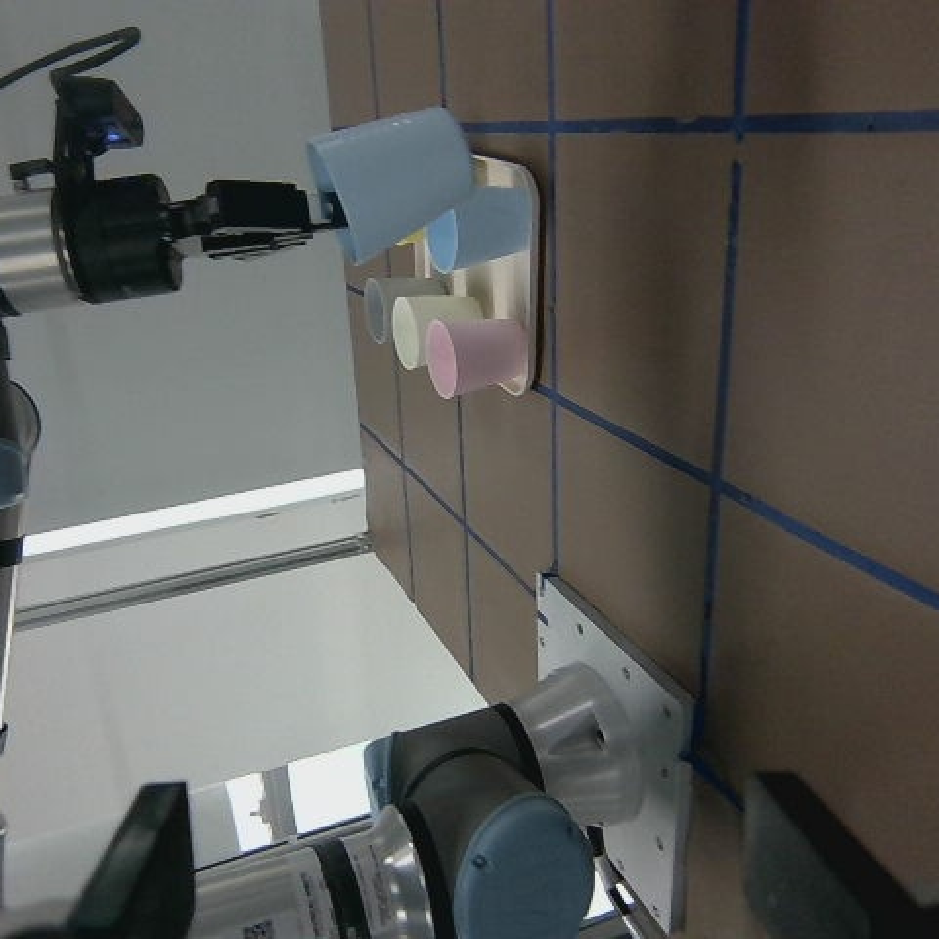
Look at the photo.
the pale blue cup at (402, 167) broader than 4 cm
yes
